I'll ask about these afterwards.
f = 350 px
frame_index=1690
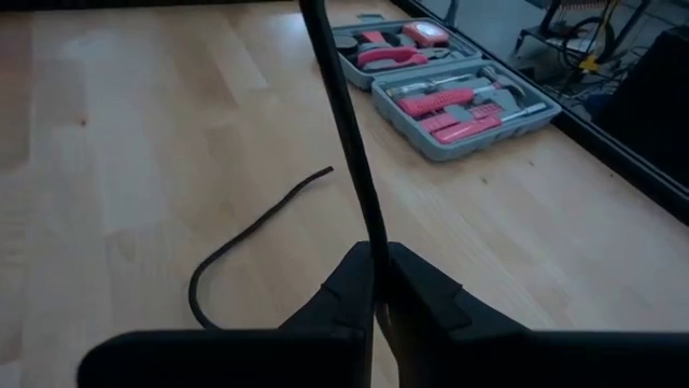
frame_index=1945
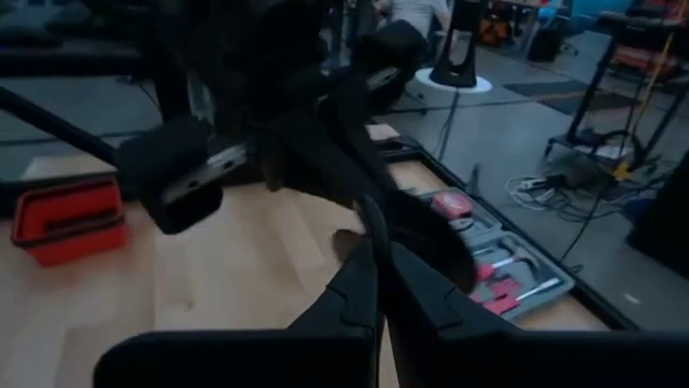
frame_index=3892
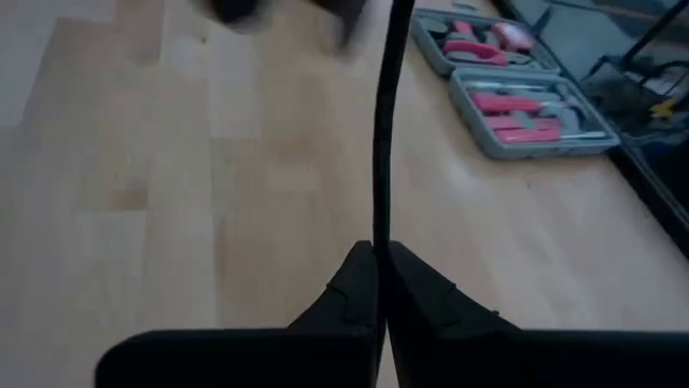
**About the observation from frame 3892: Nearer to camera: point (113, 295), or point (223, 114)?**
The closer one is point (113, 295).

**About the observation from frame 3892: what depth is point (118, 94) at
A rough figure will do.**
It's about 289 mm away.

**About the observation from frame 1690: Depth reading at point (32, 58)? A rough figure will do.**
360 mm, roughly.

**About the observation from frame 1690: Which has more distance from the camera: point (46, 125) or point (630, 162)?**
point (630, 162)

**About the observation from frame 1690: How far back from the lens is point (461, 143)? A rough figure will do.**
Close to 331 mm.

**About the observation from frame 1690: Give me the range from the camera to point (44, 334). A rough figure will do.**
Somewhere near 194 mm.

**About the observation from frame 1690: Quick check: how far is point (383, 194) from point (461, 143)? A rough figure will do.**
Around 94 mm, point to point.

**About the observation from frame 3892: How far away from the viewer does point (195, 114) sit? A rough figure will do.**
300 mm, roughly.

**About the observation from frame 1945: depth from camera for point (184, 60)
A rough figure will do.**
Roughly 214 mm from the viewpoint.

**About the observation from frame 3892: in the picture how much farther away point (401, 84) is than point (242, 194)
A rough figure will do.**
Something like 139 mm.

